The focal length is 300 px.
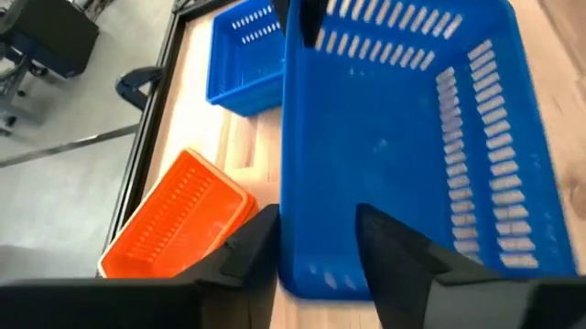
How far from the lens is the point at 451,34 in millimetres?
193

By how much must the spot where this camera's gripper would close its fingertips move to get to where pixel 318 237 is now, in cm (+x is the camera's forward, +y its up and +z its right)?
(3.9, -1.6, 0.1)

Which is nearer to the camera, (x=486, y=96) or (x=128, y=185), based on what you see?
(x=486, y=96)

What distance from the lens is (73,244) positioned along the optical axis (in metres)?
1.690

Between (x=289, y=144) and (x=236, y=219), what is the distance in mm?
167

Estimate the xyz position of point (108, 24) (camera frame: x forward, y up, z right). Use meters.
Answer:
(2.826, 1.383, -1.801)

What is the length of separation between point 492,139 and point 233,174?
0.934ft

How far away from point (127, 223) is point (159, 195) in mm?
44

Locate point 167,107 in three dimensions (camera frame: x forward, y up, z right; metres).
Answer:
(0.502, 0.102, -0.218)

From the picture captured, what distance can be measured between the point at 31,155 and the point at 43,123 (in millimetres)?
318

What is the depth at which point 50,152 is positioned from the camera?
2278 millimetres

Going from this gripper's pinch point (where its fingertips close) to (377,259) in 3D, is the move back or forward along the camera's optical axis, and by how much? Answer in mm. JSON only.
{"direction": "back", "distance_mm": 24}

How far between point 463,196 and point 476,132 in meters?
0.040

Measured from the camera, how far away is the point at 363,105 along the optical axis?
0.635ft

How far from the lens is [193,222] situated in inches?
14.13

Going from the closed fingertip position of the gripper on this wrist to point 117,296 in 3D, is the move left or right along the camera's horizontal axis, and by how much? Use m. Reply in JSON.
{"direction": "left", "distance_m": 0.031}

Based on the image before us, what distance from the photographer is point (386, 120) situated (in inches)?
7.66

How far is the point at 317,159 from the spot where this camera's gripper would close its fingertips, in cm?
6.3

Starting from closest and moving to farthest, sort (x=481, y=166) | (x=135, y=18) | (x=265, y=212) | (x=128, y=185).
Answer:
(x=265, y=212), (x=481, y=166), (x=128, y=185), (x=135, y=18)

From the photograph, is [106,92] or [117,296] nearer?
[117,296]

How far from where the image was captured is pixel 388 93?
20.2 cm

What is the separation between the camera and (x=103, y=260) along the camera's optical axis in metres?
0.313

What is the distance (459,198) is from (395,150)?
1.90 inches

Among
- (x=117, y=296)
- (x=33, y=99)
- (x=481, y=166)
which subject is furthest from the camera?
(x=33, y=99)

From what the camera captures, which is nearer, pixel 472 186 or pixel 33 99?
pixel 472 186

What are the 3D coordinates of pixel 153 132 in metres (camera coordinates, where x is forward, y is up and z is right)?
(0.480, 0.056, -0.231)

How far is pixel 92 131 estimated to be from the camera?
213.0 centimetres
